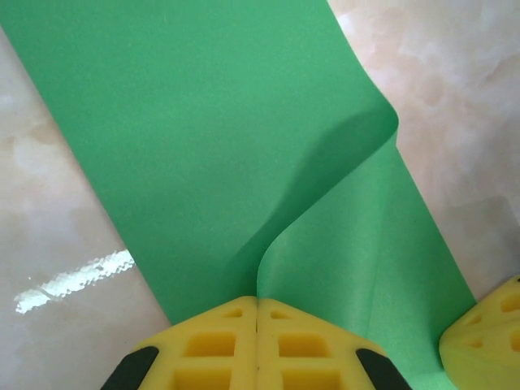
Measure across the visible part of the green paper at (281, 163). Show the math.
True size ~ 9.8 cm
Edge pixels: (129, 249), (388, 103)
Size in the image = sqrt((388 - 129)**2 + (249 - 103)**2) = 297 px
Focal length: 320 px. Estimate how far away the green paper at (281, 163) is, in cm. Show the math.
Distance = focal length * true size / size in the image = 320 * 9.8 / 297 = 10.6 cm
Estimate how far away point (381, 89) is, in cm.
11.3
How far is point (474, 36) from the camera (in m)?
0.12
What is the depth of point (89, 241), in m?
0.09
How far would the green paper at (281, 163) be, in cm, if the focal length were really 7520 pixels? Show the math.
Distance = focal length * true size / size in the image = 7520 * 9.8 / 297 = 248.1 cm
